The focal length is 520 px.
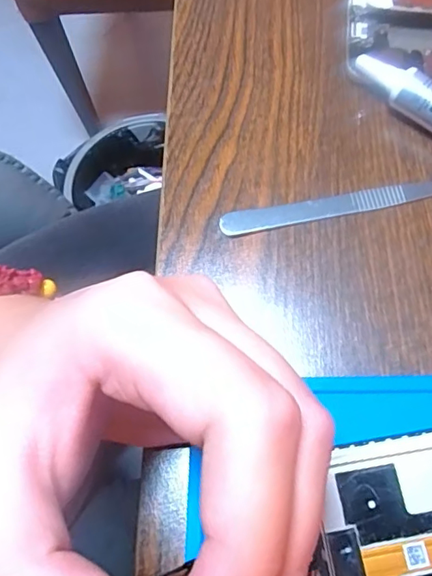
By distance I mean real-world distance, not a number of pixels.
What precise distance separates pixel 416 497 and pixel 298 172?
139 millimetres

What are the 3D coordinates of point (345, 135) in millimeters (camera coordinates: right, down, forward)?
(61, -72, 238)

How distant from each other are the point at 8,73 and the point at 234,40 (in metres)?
1.363

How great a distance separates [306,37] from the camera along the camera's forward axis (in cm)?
26.2

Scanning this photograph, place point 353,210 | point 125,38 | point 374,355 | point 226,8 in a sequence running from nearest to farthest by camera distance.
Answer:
1. point 374,355
2. point 353,210
3. point 226,8
4. point 125,38

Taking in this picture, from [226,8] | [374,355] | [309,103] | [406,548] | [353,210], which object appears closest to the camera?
[406,548]

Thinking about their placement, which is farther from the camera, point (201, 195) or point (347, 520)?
point (201, 195)

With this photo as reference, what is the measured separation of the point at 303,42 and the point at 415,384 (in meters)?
0.179

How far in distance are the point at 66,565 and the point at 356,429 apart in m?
0.111

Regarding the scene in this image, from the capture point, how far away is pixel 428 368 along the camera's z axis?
0.649 feet

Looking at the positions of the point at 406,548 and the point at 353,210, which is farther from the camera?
the point at 353,210

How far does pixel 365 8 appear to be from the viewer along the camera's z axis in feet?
0.842

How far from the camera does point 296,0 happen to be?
0.271 m

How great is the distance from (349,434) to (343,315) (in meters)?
0.046

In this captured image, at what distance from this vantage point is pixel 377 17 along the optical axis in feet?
0.831

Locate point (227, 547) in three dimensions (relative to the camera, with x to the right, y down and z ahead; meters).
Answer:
(0.002, 0.045, 0.095)

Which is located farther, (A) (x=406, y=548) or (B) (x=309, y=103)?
(B) (x=309, y=103)

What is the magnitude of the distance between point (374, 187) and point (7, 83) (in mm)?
1438

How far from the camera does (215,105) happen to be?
0.820 ft

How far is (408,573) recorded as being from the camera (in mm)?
172

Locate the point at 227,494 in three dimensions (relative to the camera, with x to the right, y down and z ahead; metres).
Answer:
(0.002, 0.037, 0.098)

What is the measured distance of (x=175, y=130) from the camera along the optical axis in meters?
0.247

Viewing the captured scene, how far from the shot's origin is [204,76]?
0.258 meters
